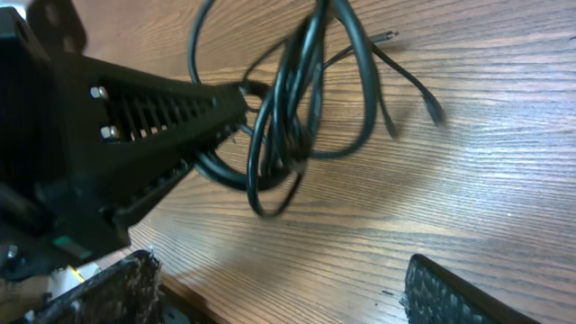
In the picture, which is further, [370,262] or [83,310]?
[370,262]

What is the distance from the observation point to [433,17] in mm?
269

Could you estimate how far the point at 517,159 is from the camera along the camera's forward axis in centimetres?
22.4

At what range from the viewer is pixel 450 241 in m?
0.248

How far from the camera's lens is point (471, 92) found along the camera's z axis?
9.70 inches

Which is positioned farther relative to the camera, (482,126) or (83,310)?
(482,126)

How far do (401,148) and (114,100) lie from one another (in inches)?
9.48

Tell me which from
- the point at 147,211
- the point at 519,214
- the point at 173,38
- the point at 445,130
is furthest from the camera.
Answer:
the point at 173,38

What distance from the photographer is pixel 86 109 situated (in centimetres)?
10.5

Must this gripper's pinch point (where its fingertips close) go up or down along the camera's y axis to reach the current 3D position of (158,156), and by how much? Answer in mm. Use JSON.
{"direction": "up", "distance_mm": 36}

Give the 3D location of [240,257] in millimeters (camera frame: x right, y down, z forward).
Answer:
(-60, 132, 394)

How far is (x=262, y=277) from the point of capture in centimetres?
36.9

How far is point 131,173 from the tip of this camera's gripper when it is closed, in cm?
6.5

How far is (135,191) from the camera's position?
0.116 metres

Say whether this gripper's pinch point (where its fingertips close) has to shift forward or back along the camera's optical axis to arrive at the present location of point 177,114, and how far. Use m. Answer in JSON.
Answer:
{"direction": "forward", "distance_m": 0.036}

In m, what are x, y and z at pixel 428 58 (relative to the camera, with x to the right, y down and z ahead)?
(0.133, -0.094, 0.269)

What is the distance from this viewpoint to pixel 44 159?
9.5cm

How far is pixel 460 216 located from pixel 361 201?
88 mm

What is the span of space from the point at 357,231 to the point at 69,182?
0.259 meters

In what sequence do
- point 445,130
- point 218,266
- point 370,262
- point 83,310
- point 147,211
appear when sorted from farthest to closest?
1. point 218,266
2. point 370,262
3. point 445,130
4. point 147,211
5. point 83,310

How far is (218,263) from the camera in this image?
42.1 centimetres

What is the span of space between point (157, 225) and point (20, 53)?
1.572 feet

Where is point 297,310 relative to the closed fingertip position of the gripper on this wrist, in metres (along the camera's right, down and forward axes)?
(0.014, 0.137, 0.239)

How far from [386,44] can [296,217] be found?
0.692 feet

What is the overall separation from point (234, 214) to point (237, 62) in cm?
22.1

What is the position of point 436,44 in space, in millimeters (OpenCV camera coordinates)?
(139, -106, 266)
